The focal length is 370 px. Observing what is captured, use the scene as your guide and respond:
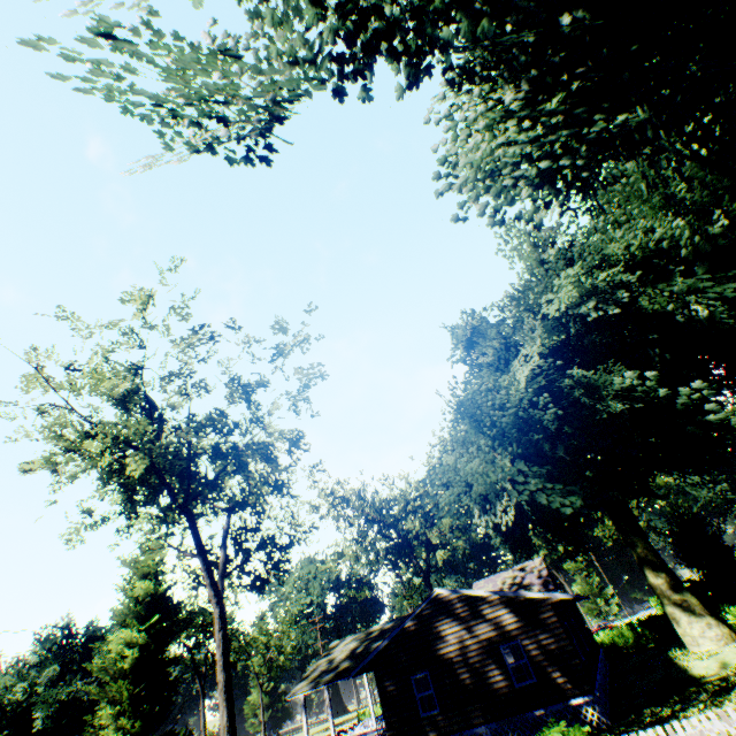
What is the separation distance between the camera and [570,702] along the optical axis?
1587 centimetres

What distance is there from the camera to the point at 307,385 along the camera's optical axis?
2073 cm

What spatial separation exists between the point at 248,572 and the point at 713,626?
26.1 meters

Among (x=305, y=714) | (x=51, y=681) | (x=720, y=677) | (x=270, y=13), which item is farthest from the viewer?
(x=51, y=681)

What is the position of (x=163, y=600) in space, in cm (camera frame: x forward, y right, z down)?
(2622, -1454, 1659)

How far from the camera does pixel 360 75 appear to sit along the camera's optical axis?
7578 mm

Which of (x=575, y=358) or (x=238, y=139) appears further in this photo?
(x=575, y=358)

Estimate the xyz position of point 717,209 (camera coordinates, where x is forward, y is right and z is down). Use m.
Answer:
(19.84, 18.82, -8.53)

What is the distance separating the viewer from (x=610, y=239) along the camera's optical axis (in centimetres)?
2670

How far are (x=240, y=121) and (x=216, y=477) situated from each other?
626 inches

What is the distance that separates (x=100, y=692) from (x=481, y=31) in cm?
3501

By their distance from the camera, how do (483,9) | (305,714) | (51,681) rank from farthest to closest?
(51,681)
(305,714)
(483,9)

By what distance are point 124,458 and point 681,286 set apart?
3132 centimetres

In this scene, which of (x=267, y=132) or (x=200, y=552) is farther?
(x=200, y=552)

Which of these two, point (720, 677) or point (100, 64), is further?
point (720, 677)

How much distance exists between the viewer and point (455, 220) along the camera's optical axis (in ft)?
42.5

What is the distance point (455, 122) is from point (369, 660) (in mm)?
25687

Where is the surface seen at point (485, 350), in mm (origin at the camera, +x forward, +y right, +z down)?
(28547, 9144, -1383)

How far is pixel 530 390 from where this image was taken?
19109 mm

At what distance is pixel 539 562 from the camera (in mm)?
54344

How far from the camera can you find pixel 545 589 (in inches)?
1938

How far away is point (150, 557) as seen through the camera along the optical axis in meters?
23.3

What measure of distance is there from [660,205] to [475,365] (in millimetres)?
16622
